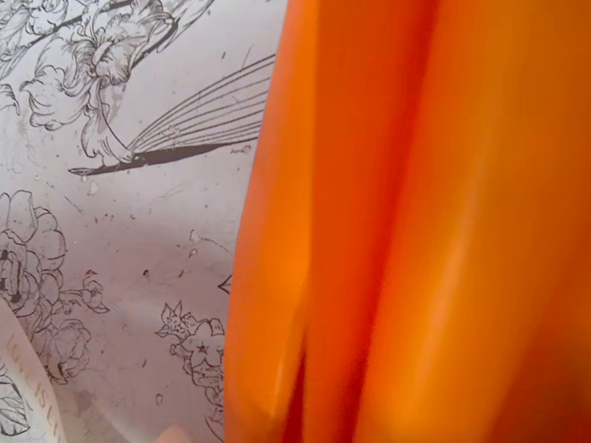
* **camera range to the point at 120,400:** 19 centimetres
* **Euclidean distance the point at 120,400 to the point at 163,128:** 13 centimetres
* **camera depth of the point at 155,226:** 20 centimetres
* **the point at 161,263 distance from lens:** 20 centimetres
* **straight-line distance the point at 40,203 to the point at 151,418:** 14 centimetres
